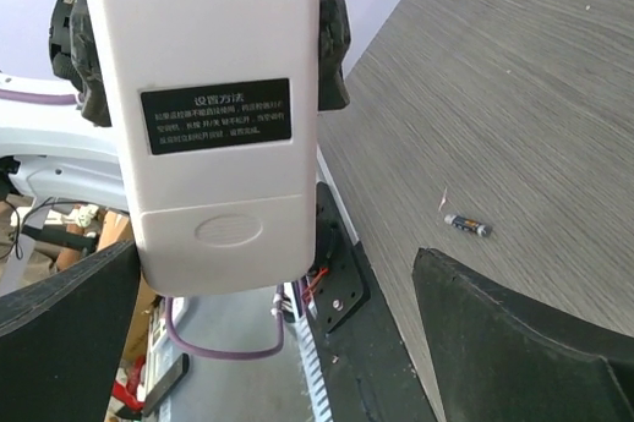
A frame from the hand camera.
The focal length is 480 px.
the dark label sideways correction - left: 0.8 cm
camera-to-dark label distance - 11.9 cm
